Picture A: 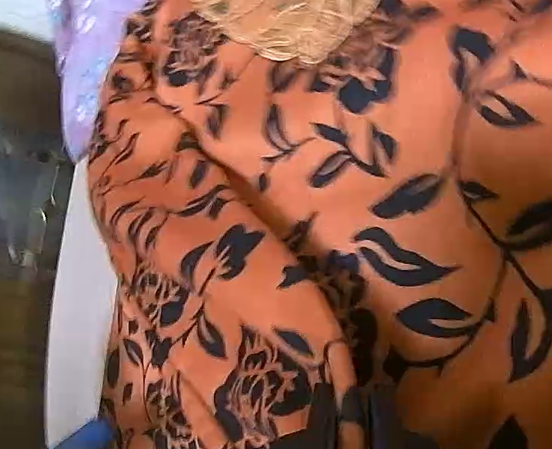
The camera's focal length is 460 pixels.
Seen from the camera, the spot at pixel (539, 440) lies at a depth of 4.2 inches.
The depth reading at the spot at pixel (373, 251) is 6.6 inches.
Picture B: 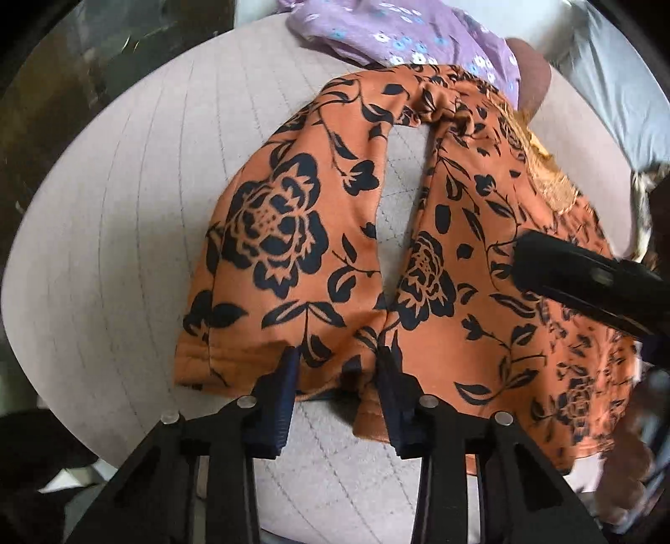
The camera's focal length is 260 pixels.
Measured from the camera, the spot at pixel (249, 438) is 2.4 inches away.
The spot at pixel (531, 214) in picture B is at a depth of 7.5 inches.
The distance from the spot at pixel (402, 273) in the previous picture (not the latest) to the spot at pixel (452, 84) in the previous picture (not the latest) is 3.1 inches.
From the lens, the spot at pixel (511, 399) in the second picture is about 5.1 inches away.
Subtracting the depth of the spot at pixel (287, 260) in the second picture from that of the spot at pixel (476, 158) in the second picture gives 2.7 inches.
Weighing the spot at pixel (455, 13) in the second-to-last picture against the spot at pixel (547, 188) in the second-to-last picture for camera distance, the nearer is the spot at pixel (547, 188) in the second-to-last picture.
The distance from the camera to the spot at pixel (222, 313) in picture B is 4.4 inches.
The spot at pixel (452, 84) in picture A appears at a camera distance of 6.6 inches.
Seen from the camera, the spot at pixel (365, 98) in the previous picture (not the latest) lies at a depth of 7.9 inches.
